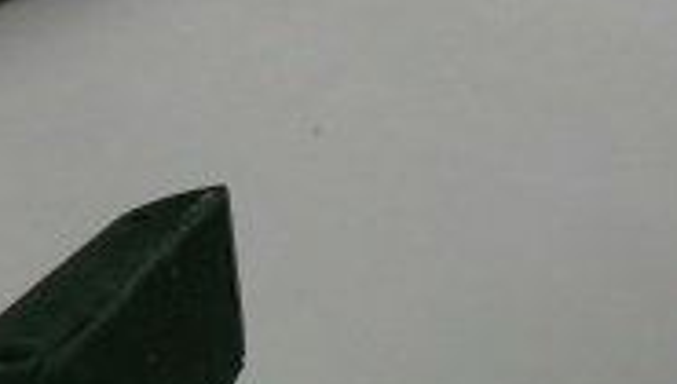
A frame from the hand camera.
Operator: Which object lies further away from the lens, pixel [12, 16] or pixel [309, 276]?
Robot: Pixel [12, 16].
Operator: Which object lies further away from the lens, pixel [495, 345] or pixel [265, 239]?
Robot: Pixel [265, 239].
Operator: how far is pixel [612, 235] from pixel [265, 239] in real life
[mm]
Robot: Approx. 129 mm.
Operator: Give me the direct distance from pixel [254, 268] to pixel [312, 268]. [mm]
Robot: Approx. 21 mm.
